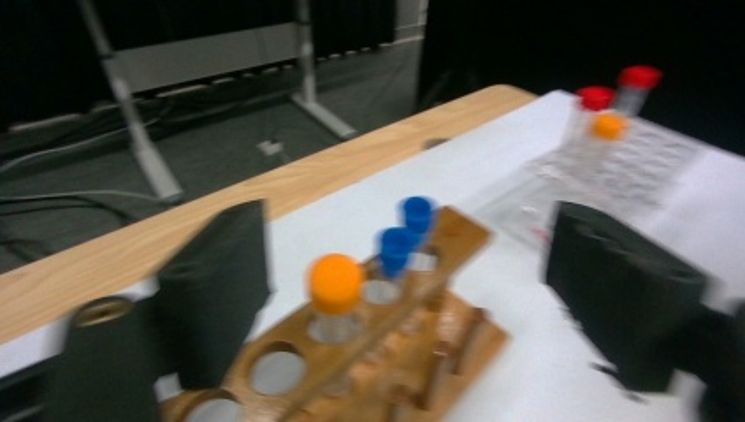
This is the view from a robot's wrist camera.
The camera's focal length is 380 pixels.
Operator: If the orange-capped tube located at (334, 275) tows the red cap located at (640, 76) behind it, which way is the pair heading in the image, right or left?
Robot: Left
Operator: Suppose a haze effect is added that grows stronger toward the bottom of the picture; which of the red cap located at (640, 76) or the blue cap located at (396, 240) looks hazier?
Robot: The blue cap
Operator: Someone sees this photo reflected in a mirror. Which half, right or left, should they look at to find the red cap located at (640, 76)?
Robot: Left
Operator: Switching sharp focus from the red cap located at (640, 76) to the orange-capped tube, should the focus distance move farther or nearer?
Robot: Nearer
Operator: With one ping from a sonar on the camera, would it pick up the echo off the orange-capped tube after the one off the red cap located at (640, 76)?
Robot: No
